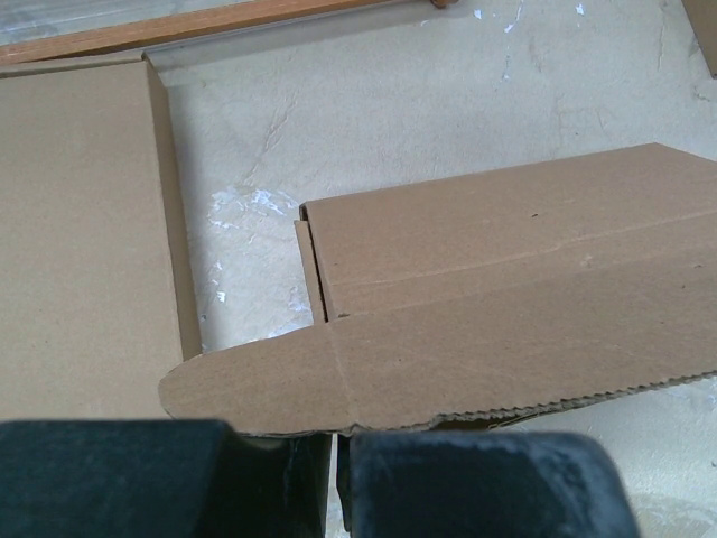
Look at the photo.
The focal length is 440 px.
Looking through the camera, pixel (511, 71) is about 27.2 centimeters away.
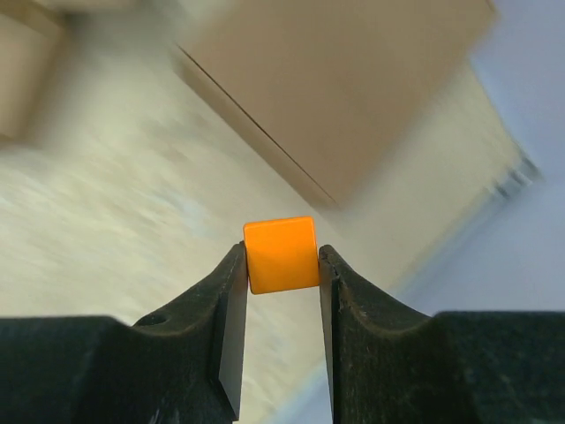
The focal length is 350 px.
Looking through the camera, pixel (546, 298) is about 33.2 centimeters away.
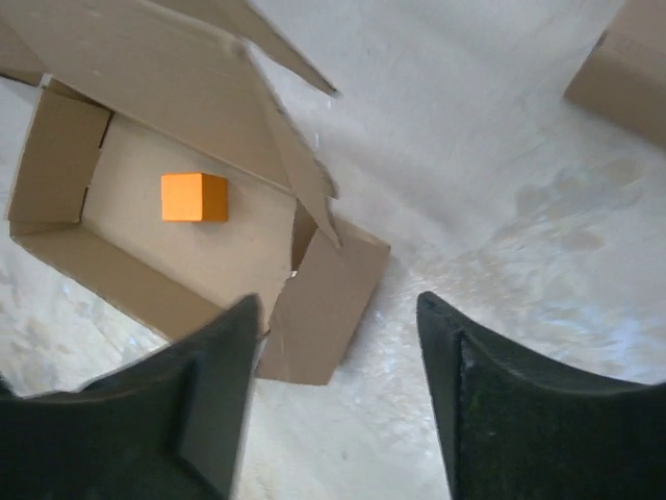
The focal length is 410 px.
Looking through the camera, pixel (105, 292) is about 24.8 centimeters away.
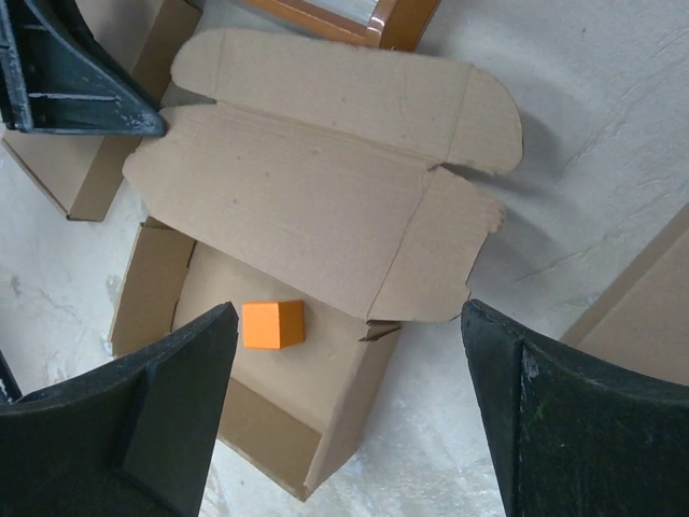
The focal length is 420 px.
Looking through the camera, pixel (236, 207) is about 26.0 centimeters away.
